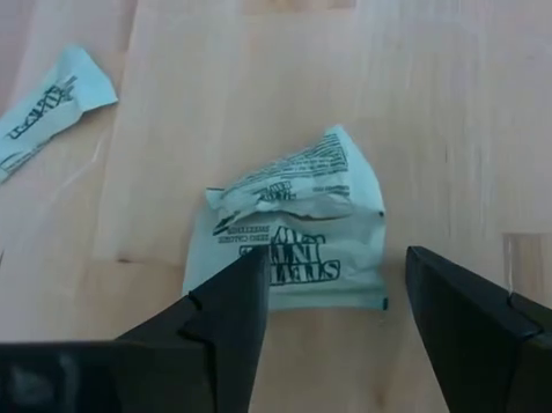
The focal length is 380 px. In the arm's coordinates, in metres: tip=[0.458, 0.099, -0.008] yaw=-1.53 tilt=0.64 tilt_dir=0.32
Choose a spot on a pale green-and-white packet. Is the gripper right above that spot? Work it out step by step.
Pale green-and-white packet: at (289, 235)
Where the gripper would land: (346, 266)
Error right in the image ≈ -0.016 m
Error up in the image ≈ 0.009 m
Image right, in the arm's axes = (cos(yaw), sin(yaw)) = (cos(-1.53), sin(-1.53)) = (0.041, -0.999)
Image up, in the arm's axes = (-sin(yaw), cos(yaw)) = (0.999, 0.041)
Move = error right × image right + error up × image up = -0.016 × (0.041, -0.999) + 0.009 × (0.999, 0.041) = (0.008, 0.016) m
Goal = tip + move = (0.458, 0.099) + (0.008, 0.016) = (0.466, 0.115) m
Length of the move = √(0.008² + 0.016²) = 0.018 m
Lined up (within 0.02 m)? 0.018 < 0.02, so yes
